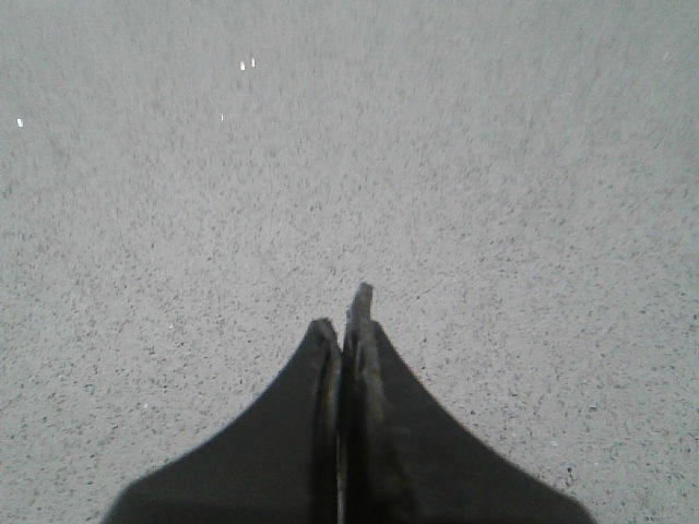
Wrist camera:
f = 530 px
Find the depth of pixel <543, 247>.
Pixel <543, 247> sits about 40.4 centimeters away.

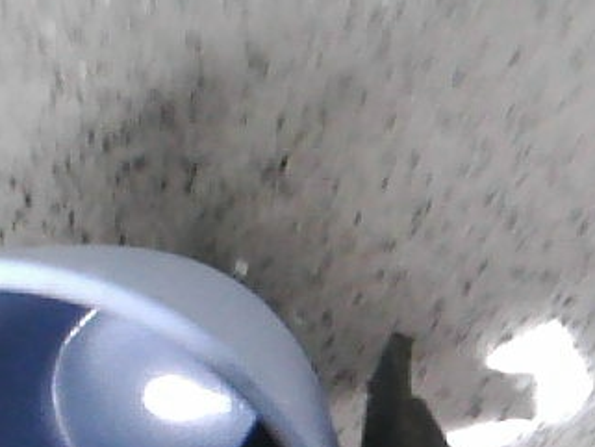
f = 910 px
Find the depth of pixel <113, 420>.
Pixel <113, 420> sits about 19.8 centimeters away.

